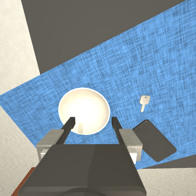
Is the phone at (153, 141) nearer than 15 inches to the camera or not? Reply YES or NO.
YES
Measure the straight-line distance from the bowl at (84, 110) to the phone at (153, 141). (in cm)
22.5 centimeters
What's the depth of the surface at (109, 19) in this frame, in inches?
6.0 inches
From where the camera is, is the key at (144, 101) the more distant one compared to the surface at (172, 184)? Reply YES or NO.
NO
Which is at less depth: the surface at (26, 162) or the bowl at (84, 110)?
the bowl at (84, 110)
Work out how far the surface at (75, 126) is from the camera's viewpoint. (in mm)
203 millimeters
